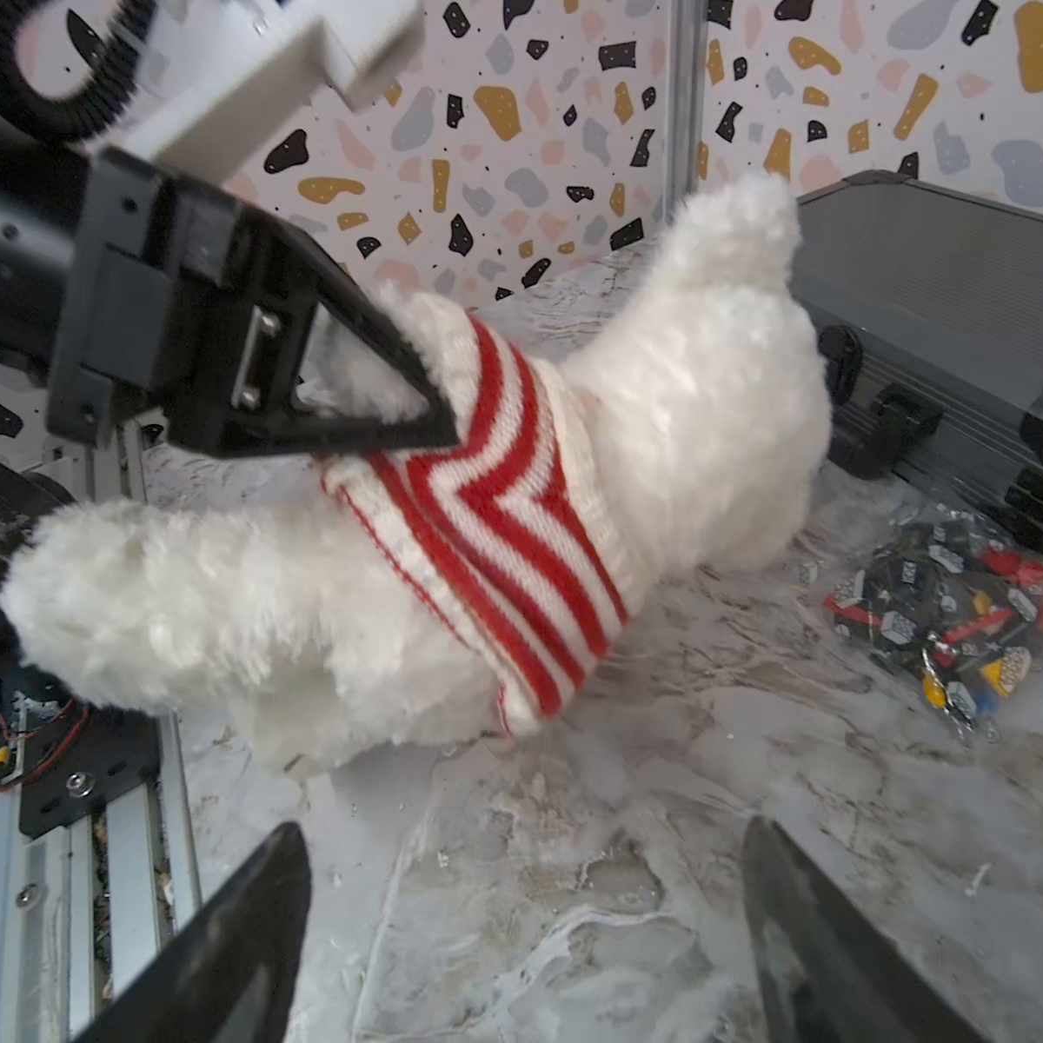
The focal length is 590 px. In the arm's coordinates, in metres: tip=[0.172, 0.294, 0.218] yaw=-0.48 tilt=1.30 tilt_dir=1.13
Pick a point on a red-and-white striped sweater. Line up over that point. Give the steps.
Red-and-white striped sweater: pixel (500, 532)
Spot straight below the gripper: below the picture
Gap right in the picture ≈ -0.009 m
Gap up in the picture ≈ 0.098 m
Picture right, in the arm's axes = (cos(yaw), sin(yaw)) = (cos(-0.48), sin(-0.48)) = (0.887, -0.462)
Picture up, in the arm's axes = (-sin(yaw), cos(yaw)) = (0.462, 0.887)
Move = gap right * picture right + gap up * picture up = -0.009 * (0.887, -0.462) + 0.098 * (0.462, 0.887) = (0.037, 0.091) m
New position = tip + move = (0.172, 0.294) + (0.037, 0.091) = (0.209, 0.385) m
Length of the move = sqrt(0.037^2 + 0.091^2) = 0.098 m
Lined up before moving (within 0.02 m)? 0.098 >= 0.02, so no
